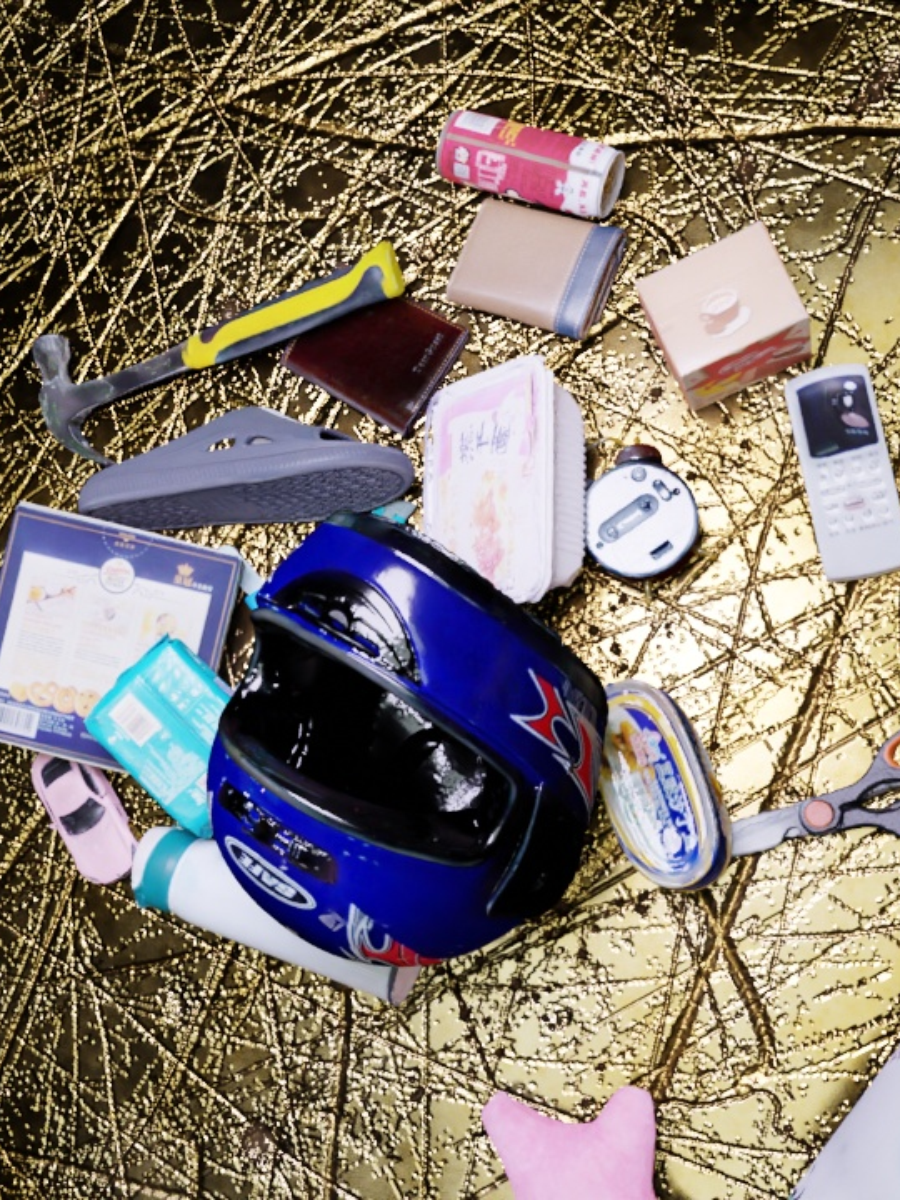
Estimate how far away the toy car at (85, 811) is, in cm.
119.7
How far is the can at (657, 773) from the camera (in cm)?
104.8
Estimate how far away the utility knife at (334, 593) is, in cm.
115.6
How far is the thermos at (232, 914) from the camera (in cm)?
112.1
